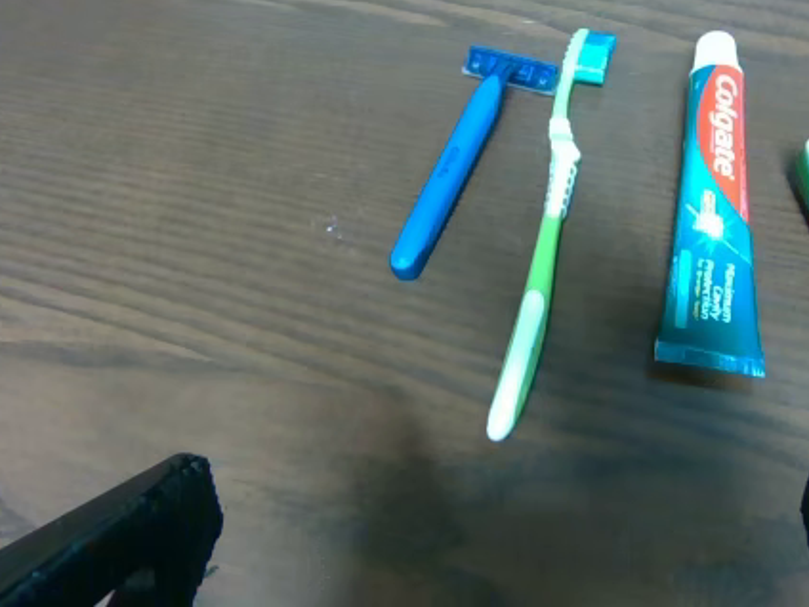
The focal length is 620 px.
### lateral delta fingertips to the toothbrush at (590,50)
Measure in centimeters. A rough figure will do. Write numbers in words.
right by four centimetres

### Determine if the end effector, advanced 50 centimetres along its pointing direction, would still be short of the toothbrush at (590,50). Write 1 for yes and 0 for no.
0

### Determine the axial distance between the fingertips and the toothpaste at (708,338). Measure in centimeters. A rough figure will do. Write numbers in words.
nine centimetres

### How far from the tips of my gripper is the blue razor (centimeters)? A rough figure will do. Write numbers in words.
twenty-one centimetres

